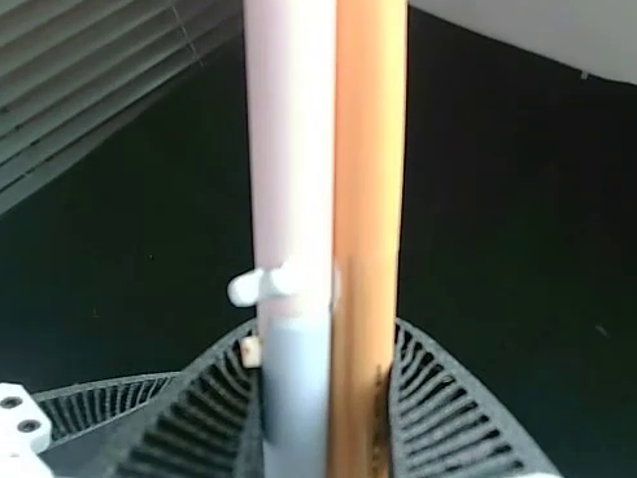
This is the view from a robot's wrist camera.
the spot at column 151, row 441 depth from viewpoint (m) = 0.091
which farther the spot at column 602, row 44 or the spot at column 96, row 163 = spot at column 96, row 163
Euclidean distance the spot at column 602, row 44 to the spot at column 520, row 290 (m) = 0.253
relative depth the spot at column 164, row 55 wrt the spot at column 520, row 290 (m) = 0.242
estimated depth of the spot at column 371, row 127 (m) = 0.096
estimated depth of the spot at column 26, row 359 (m) = 0.503
distance between the spot at column 164, row 55 and the spot at column 26, row 359 (m) = 0.354
